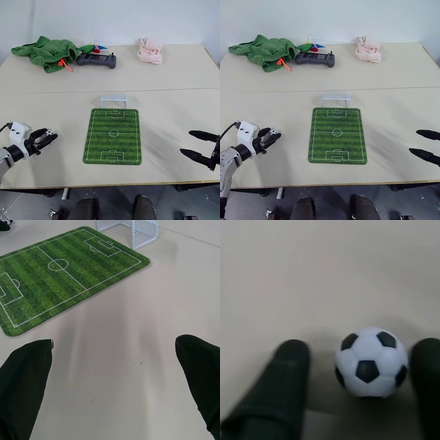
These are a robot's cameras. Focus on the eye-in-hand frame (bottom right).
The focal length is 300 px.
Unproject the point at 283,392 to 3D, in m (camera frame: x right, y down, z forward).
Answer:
(-0.011, 0.015, 0.073)

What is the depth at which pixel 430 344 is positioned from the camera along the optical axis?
0.096m

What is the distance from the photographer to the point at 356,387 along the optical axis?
9.1cm

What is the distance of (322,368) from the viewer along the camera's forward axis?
10.2 centimetres

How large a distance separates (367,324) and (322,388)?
0.032m

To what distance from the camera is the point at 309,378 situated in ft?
0.326

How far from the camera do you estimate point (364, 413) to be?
91 millimetres

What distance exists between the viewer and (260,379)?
3.06 inches

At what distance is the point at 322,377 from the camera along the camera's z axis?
10.0 centimetres

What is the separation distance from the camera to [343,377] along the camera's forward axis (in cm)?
9.4

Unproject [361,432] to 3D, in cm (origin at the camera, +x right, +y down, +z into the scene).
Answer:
(0.9, 3.1, 8.8)

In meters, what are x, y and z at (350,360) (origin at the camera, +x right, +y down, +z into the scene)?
(0.006, 0.009, 0.092)

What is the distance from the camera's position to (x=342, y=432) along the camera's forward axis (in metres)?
0.089
